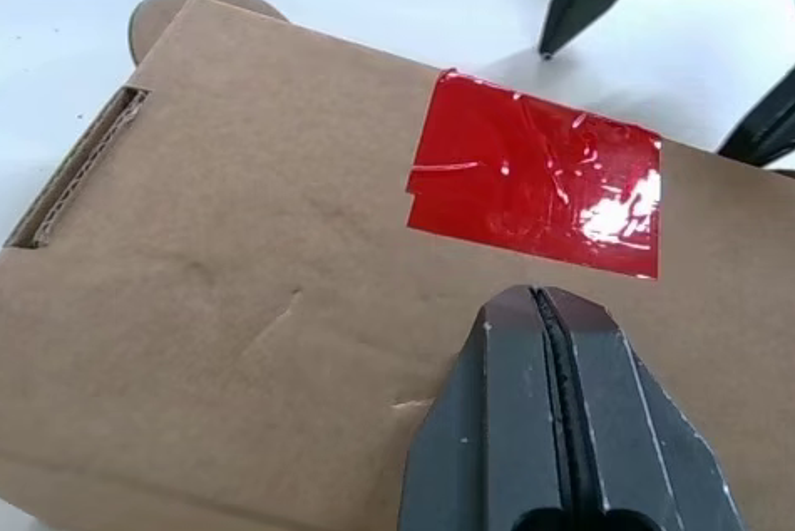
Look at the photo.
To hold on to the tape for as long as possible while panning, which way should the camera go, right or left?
right
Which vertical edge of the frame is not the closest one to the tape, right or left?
left
